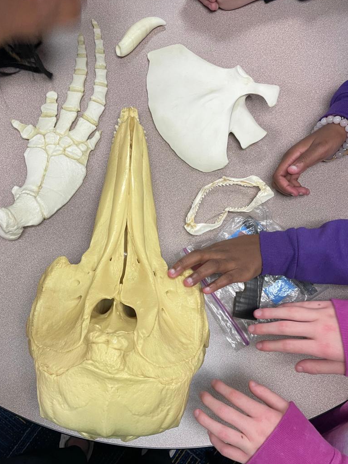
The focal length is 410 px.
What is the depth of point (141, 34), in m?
0.922
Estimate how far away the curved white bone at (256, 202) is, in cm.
89.5
